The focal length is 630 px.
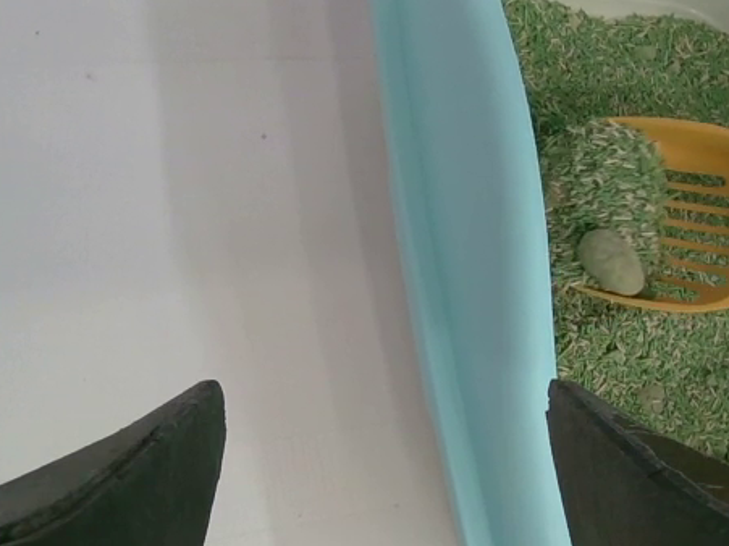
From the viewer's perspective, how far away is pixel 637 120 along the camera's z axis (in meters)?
0.349

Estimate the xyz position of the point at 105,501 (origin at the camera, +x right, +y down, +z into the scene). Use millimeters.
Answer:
(-36, 32, 87)

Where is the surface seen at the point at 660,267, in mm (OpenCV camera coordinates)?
(157, -3, 326)

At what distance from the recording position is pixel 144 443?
10.4 cm

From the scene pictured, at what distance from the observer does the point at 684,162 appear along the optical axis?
1.118 feet

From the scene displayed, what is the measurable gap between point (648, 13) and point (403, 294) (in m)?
0.294

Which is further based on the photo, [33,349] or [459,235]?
[33,349]

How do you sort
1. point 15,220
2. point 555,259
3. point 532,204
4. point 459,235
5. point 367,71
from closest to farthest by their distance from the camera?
point 532,204 → point 459,235 → point 555,259 → point 15,220 → point 367,71

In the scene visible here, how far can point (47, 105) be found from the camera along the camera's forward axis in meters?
0.389

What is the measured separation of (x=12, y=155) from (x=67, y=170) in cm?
3.1

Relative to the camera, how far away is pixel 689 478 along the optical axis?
0.082 metres

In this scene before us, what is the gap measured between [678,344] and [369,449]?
20.6 cm

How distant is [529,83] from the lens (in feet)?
1.445

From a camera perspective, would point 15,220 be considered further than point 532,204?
Yes

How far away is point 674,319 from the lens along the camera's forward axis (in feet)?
1.275

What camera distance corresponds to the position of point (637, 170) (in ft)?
1.116

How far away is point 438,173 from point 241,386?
166mm

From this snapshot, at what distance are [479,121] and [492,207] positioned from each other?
0.036m

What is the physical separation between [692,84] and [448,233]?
0.966 ft

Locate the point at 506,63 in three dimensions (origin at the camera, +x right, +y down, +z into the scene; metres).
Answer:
(0.057, -0.084, 0.256)

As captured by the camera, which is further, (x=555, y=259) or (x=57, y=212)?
(x=57, y=212)

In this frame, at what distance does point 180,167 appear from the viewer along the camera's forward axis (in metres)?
0.390

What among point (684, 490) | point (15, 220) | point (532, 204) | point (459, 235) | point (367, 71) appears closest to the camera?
point (684, 490)
